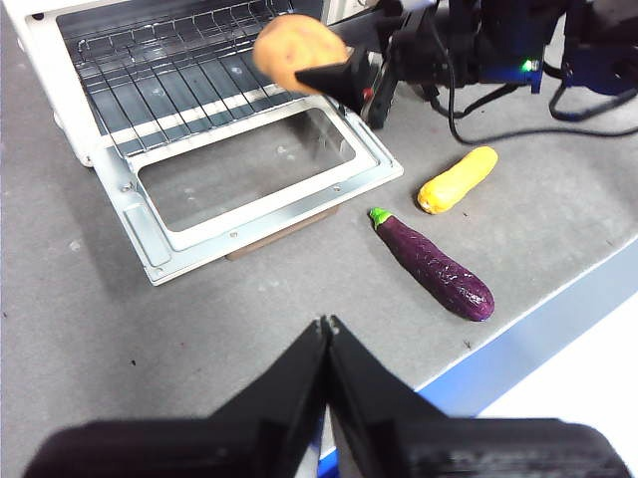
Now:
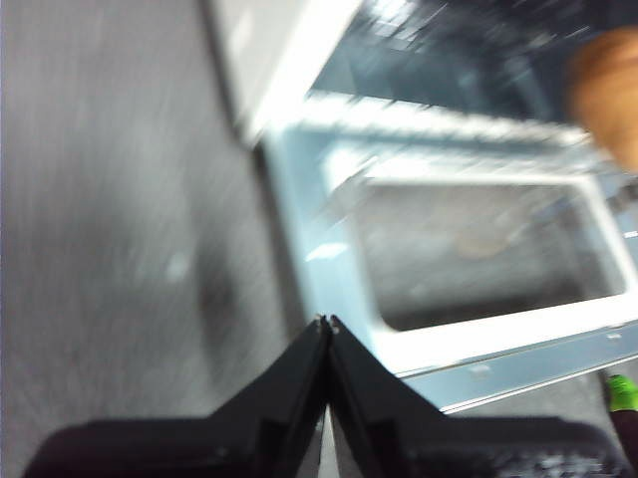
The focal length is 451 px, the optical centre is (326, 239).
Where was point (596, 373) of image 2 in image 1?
[366, 214]
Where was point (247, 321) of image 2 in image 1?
[118, 257]
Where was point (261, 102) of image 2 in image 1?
[74, 147]
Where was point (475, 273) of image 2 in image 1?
[265, 186]
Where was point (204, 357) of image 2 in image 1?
[98, 280]
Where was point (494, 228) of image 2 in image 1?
[278, 155]
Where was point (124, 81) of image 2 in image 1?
[20, 166]
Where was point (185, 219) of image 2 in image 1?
[72, 221]
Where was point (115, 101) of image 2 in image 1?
[18, 178]
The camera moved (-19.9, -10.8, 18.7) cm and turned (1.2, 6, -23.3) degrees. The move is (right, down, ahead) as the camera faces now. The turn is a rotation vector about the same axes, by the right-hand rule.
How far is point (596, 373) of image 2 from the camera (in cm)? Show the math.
In image 1: (366, 214)
Lens distortion: small
Corrected for the turn = (366, 214) rotated by (-1.2, -6, 23.3) degrees = (325, 232)
Shift in x = 325 - 596 = -271 px
Pixels from centre = 325 - 326 = -1 px
Depth = (focal length * move right - pixels from centre * move ahead) / shift = (451 * (-19.9) - (-1) * 18.7) / (-271) = (-8974.9 - (-18.7)) / (-271) = -8956.2 / (-271) = 33.0 cm
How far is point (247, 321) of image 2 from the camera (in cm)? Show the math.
In image 1: (118, 257)
Lens distortion: small
Corrected for the turn = (118, 257) rotated by (-1.2, -6, 23.3) degrees = (68, 169)
Shift in x = 68 - 247 = -179 px
Pixels from centre = 68 - 326 = -258 px
Depth = (focal length * move right - pixels from centre * move ahead) / shift = (451 * (-19.9) - (-258) * 18.7) / (-179) = (-8974.9 - (-4824.6)) / (-179) = -4150.3 / (-179) = 23.2 cm
